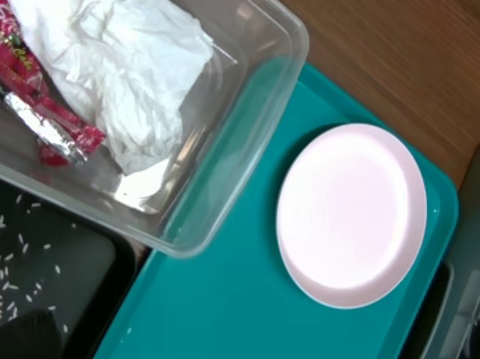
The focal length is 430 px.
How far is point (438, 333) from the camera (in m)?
0.468
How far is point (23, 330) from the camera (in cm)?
8.2
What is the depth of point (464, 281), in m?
0.470
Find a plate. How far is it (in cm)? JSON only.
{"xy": [352, 204], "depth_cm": 45.0}
